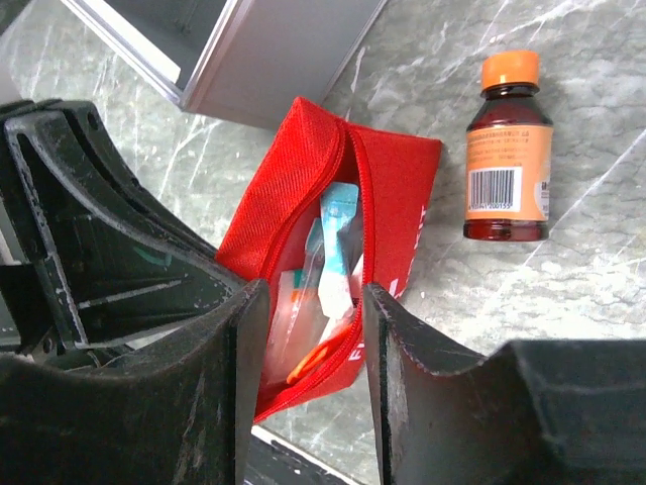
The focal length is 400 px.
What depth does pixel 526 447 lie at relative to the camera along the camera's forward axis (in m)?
0.03

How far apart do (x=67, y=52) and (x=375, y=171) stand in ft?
1.38

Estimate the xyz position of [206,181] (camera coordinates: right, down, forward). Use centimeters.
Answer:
(-11.0, -5.1, 35.0)

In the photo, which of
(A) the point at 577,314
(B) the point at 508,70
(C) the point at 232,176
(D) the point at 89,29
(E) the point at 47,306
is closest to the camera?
(E) the point at 47,306

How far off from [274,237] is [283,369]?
76 mm

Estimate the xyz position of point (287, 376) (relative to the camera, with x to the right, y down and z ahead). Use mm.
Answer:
(-23, 73, 213)

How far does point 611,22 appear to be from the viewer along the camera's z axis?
212 mm

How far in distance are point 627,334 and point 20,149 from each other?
0.988ft

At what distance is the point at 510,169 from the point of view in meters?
0.20

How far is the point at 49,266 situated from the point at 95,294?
23 mm

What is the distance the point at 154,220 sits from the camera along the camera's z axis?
0.18 m

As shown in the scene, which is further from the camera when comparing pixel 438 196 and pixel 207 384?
pixel 438 196

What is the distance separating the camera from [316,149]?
16.3 centimetres

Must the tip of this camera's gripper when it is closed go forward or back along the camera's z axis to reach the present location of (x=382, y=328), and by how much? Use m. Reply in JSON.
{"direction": "back", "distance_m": 0.054}

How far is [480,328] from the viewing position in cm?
25.8

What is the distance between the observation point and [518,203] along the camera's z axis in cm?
20.2

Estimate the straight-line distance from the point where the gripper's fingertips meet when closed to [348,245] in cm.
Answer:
4.9

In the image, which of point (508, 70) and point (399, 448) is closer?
point (399, 448)

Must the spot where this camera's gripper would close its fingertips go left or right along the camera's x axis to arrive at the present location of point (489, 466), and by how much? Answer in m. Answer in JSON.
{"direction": "right", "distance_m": 0.018}

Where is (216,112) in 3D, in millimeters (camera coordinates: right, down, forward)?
(-62, -69, 215)

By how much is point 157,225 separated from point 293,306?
79 mm

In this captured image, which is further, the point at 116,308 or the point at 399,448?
the point at 116,308

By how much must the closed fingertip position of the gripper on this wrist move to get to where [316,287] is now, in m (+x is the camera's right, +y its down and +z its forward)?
(-0.004, 0.009, 0.063)

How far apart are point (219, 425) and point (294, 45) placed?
0.678 ft

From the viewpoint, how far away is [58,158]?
0.466 feet

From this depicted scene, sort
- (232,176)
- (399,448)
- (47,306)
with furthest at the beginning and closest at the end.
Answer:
(232,176) > (47,306) > (399,448)

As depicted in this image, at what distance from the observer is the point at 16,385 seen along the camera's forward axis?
3.4cm
